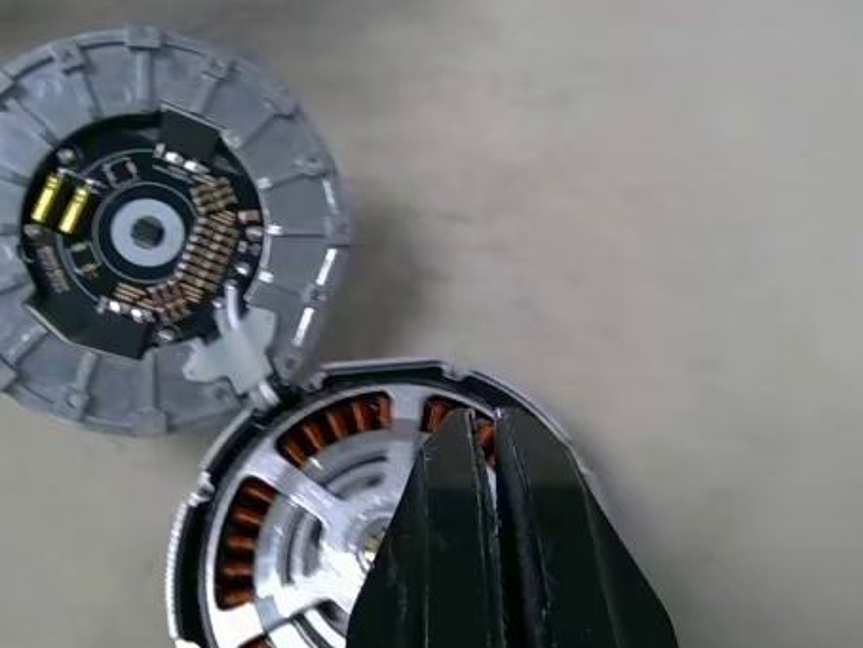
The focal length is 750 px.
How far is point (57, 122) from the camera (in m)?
0.157
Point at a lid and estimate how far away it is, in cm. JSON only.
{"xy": [134, 230], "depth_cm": 16.0}
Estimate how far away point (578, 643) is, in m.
0.063
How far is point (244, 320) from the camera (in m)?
0.157
